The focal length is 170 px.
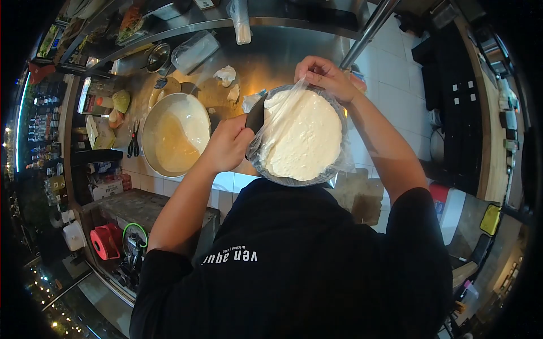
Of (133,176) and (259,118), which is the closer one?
(259,118)

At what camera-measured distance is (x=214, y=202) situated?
60.17 inches

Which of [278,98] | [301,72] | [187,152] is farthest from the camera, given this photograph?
[187,152]

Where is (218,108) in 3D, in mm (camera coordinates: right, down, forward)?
(-209, -258, 656)

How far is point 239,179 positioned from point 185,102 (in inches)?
36.65

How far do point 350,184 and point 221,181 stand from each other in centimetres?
110.4

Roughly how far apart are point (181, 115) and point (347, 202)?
4.547 ft

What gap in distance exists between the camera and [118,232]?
975 millimetres

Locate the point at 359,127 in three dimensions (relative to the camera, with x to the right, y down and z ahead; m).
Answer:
(0.199, -0.099, 0.343)

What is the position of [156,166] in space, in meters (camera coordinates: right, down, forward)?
(-0.455, -0.021, 0.594)

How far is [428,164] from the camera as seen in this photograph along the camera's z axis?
1210mm

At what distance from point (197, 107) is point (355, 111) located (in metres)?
0.562

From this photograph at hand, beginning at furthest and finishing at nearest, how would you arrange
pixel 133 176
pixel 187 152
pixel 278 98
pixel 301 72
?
1. pixel 133 176
2. pixel 187 152
3. pixel 278 98
4. pixel 301 72

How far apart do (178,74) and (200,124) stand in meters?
0.298

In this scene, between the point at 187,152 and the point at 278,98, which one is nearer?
the point at 278,98

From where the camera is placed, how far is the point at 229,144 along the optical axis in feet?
0.990

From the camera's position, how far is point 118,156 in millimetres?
1506

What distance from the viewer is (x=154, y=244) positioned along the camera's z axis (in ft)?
0.950

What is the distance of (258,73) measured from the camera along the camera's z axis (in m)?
0.660

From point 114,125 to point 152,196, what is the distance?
1.119 meters

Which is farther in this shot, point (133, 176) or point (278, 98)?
point (133, 176)

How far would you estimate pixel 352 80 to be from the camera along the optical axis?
0.832 m

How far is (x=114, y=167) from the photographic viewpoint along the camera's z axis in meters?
1.498
